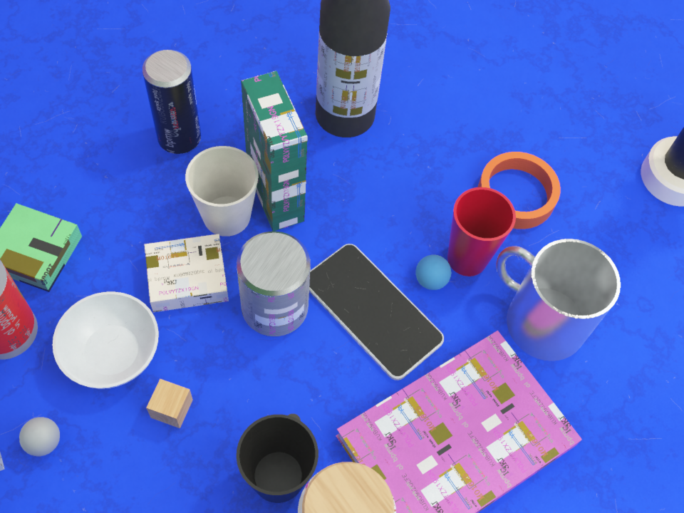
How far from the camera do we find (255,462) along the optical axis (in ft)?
2.853

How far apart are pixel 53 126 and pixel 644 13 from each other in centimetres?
81.0

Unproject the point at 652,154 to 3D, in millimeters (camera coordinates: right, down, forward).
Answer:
(377, -124, 1054)

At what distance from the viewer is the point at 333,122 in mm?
1060

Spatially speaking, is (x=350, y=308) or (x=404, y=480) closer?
(x=404, y=480)

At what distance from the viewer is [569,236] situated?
1032mm

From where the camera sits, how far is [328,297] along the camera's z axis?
0.967 meters

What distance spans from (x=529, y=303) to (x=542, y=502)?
7.94 inches

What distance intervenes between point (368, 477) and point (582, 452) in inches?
11.07

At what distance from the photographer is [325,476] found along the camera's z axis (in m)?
0.744

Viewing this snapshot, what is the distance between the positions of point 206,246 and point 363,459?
292 millimetres

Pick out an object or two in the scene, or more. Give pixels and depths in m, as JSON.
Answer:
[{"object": "cup", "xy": [223, 185], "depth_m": 1.011}, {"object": "box", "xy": [36, 246], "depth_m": 0.955}]

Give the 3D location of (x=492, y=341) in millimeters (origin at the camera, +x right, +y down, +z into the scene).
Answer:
(162, 92, 935)

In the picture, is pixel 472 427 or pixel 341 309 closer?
pixel 472 427

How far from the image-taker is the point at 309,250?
100.3cm

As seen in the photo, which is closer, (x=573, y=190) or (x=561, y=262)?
(x=561, y=262)

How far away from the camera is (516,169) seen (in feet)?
3.520

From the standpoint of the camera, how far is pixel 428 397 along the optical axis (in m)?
0.902
